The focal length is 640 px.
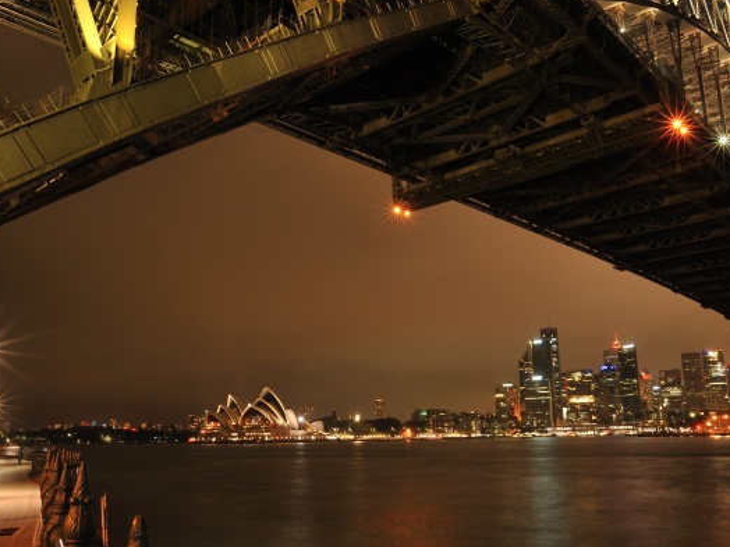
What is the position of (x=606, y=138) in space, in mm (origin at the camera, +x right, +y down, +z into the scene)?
(10071, -5596, 26478)

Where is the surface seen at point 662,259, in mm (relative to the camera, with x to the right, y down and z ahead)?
(21928, -1002, 46385)

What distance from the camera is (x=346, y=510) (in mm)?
27642

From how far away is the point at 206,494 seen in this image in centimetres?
3705

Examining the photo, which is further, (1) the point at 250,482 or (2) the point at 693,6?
(1) the point at 250,482

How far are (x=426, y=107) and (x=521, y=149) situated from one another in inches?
227

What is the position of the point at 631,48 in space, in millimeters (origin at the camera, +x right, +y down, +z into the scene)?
(9432, -7940, 22558)

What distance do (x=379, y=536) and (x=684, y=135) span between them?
68.2ft

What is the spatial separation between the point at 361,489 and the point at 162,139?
3085 centimetres

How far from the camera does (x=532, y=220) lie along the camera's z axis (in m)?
38.0

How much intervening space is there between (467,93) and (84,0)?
53.1 feet

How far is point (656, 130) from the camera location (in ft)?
84.3

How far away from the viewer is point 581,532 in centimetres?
2028

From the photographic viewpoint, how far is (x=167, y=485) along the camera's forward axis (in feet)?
151

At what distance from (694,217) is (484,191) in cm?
1440

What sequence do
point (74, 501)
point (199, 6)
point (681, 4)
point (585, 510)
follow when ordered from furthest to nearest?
point (681, 4), point (585, 510), point (199, 6), point (74, 501)

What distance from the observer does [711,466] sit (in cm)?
5224

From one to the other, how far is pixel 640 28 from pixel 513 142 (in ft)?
39.0

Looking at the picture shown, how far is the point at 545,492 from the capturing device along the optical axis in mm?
34649

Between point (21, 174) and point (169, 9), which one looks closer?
point (21, 174)

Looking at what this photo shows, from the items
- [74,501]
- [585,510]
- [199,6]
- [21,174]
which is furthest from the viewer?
[585,510]

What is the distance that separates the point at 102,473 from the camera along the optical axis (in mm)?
63682
